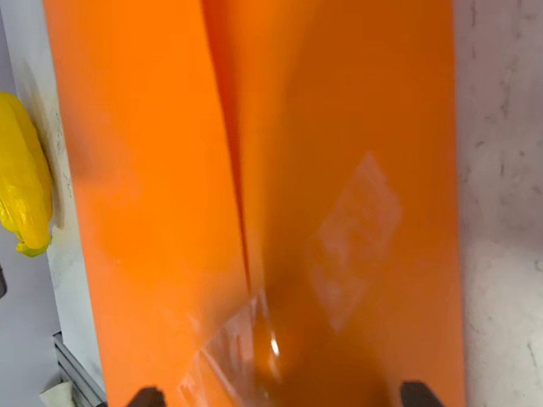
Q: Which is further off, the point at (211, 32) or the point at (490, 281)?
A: the point at (490, 281)
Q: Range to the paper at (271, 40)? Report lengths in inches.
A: 3.2 inches
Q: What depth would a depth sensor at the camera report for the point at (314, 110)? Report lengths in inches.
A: 3.5 inches
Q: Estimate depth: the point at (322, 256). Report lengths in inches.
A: 3.7 inches
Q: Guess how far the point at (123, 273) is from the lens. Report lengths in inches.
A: 5.7 inches
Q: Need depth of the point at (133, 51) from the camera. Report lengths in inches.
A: 4.1 inches
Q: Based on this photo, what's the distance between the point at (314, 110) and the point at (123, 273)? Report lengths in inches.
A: 3.7 inches
